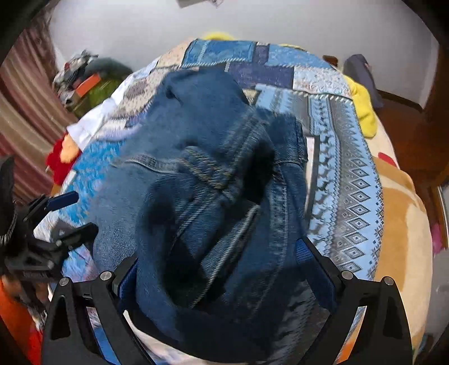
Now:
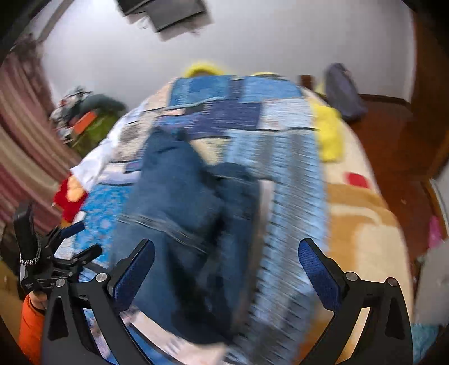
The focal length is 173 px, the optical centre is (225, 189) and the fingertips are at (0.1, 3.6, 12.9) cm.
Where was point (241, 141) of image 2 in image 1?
[274, 96]
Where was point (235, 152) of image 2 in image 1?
[269, 105]
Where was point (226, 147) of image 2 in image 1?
[256, 99]
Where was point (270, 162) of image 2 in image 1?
[308, 120]
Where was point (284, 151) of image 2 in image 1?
[323, 112]
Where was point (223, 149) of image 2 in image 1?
[253, 100]
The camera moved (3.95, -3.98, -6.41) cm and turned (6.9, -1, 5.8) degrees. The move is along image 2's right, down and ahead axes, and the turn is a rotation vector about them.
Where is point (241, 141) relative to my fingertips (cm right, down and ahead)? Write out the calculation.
Match in image 1: (274, 96)
Lens distortion: too large to triangulate
Estimated depth ≈ 33.8 cm
Right of the camera ≈ 3.1 cm
Down from the camera ≈ -9.6 cm
From the fingertips = (right, down, depth) - fingertips = (3.1, -9.6, 33.8) - (0.1, 3.6, 12.9) = (3.0, -13.2, 20.9) cm
Would closing now pinch that exact spot? no
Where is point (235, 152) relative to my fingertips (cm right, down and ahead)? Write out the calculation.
Match in image 1: (269, 105)
Lens distortion: too large to triangulate
Estimated depth ≈ 32.0 cm
Right of the camera ≈ 1.9 cm
Down from the camera ≈ -7.0 cm
From the fingertips = (right, down, depth) - fingertips = (1.9, -7.0, 32.0) - (0.1, 3.6, 12.9) = (1.8, -10.6, 19.1) cm
Would closing now pinch that exact spot? no
